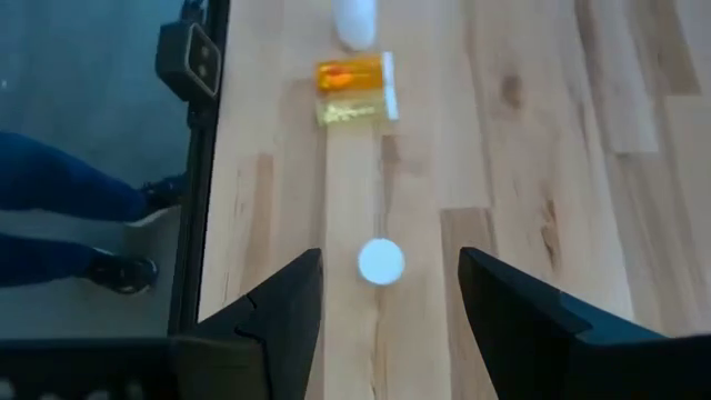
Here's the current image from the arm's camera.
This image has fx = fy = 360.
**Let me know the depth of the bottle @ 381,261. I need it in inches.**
About 8.3 in.

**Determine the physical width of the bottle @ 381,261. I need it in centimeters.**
Looks like 2.7 cm.

